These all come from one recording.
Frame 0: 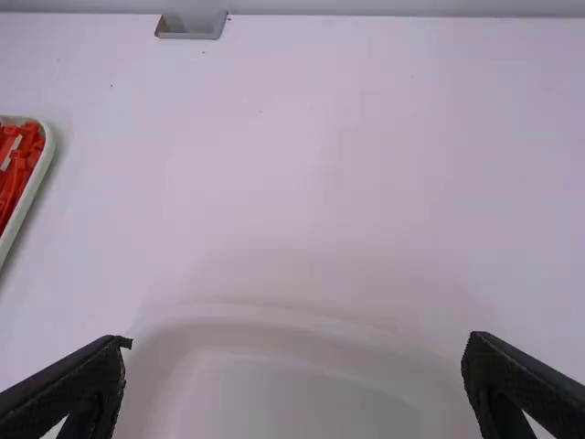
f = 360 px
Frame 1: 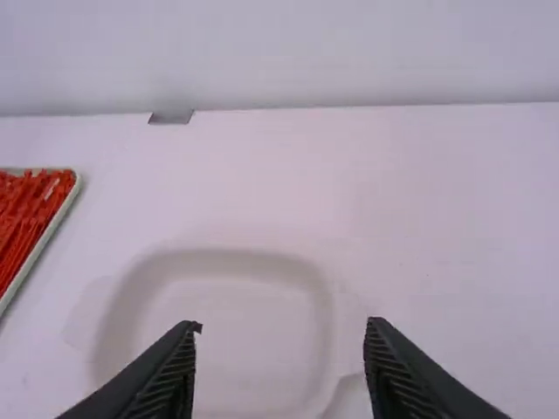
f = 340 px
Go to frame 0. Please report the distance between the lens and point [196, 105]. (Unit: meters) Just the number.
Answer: 0.288
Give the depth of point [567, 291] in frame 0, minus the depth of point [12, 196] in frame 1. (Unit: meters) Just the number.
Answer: -0.200
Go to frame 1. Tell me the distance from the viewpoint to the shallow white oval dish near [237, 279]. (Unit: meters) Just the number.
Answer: 0.321
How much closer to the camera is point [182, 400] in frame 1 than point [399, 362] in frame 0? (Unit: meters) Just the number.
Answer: 0.109
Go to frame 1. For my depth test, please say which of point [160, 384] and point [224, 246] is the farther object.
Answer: point [224, 246]
